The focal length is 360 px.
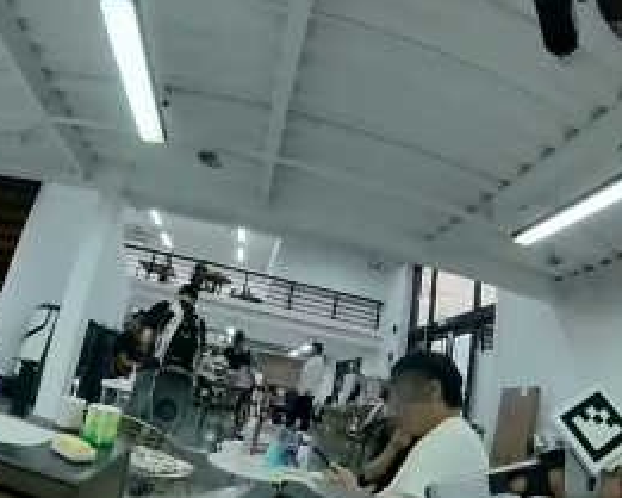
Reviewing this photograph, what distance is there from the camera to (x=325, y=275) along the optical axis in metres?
5.73

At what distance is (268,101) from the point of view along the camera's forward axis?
2483 mm

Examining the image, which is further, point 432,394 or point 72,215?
point 72,215

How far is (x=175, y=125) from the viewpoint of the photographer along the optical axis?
283.2 cm

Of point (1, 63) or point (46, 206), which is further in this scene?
point (46, 206)

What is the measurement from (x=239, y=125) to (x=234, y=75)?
509mm

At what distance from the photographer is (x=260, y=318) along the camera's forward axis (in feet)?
17.75

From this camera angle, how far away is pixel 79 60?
221.0 centimetres

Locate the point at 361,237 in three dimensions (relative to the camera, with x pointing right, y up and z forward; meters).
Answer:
(0.516, 0.126, 3.732)

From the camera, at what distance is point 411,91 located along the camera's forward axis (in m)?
2.21

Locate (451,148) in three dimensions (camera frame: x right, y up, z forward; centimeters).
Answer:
(103.8, 75.2, 261.7)

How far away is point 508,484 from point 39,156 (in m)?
4.53

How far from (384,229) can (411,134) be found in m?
1.40

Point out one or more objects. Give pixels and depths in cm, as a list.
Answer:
- soap [72, 451]: 61.1 cm

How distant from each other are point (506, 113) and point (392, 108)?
734 mm

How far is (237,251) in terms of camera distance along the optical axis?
5.51 m

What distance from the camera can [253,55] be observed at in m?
2.12

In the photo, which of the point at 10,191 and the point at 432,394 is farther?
the point at 10,191
